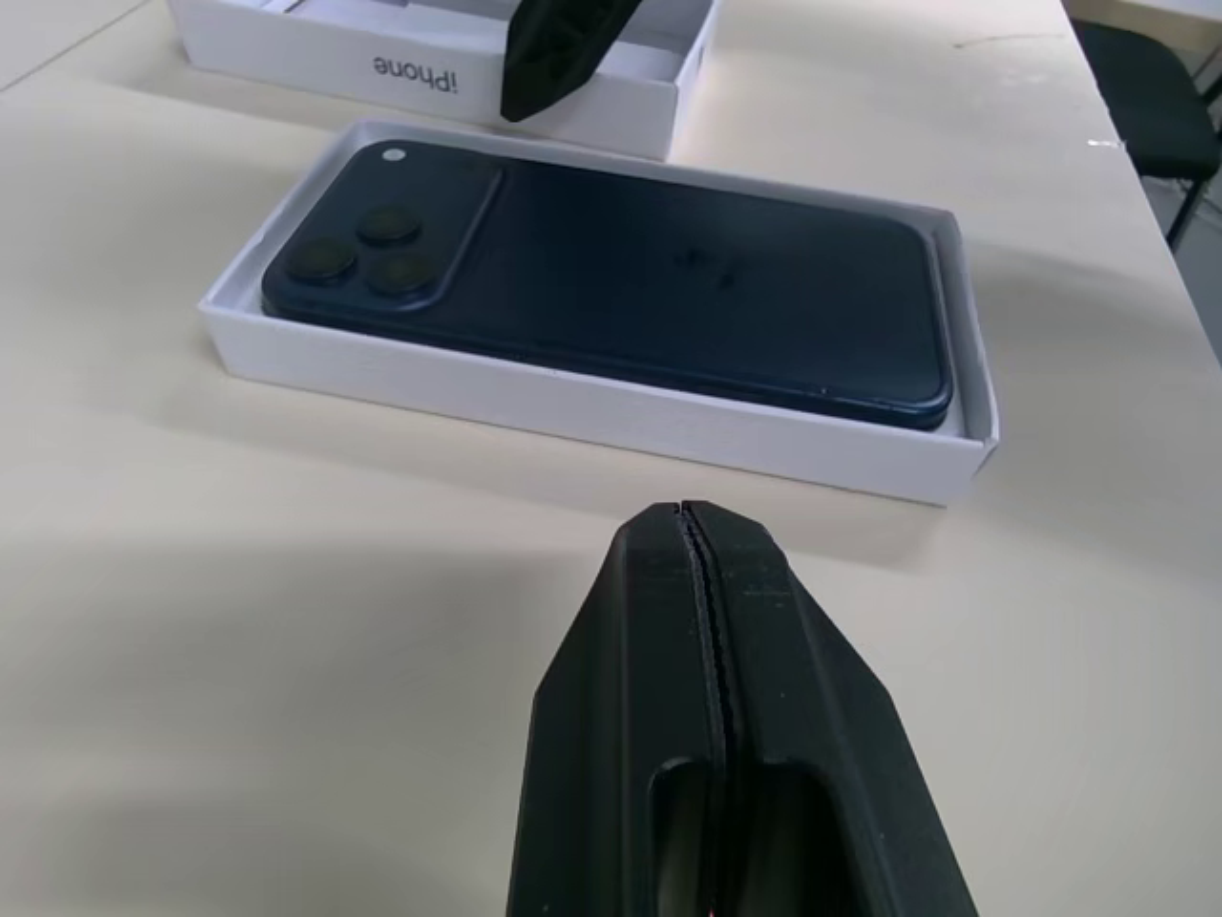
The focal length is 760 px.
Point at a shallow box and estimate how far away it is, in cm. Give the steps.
Position in the image: (575, 398)
Opposite edges: (257, 234), (986, 366)
Apparent size = √((986 − 257)² + (366 − 234)²) = 741 px
Physical size ≈ 17.1 cm
Depth = focal length × physical size ÷ apparent size = 760 × 17.1 ÷ 741 = 17.5 cm
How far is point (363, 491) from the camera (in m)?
0.160
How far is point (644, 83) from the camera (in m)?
0.236
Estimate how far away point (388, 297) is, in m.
0.161
